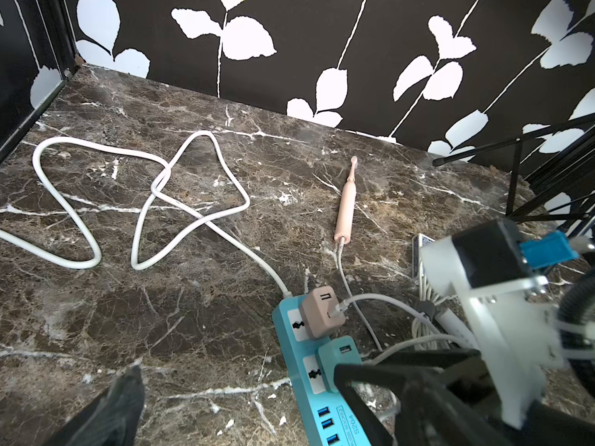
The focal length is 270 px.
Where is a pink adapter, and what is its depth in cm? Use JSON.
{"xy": [320, 311], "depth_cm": 27.2}
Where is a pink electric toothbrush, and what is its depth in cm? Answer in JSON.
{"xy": [345, 206], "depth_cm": 45.8}
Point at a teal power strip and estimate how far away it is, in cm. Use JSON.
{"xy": [326, 416], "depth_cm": 26.1}
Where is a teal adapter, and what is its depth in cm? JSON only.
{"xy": [333, 353], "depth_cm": 25.3}
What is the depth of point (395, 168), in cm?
60.1
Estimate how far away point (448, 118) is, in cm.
64.7
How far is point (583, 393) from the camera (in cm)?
39.3
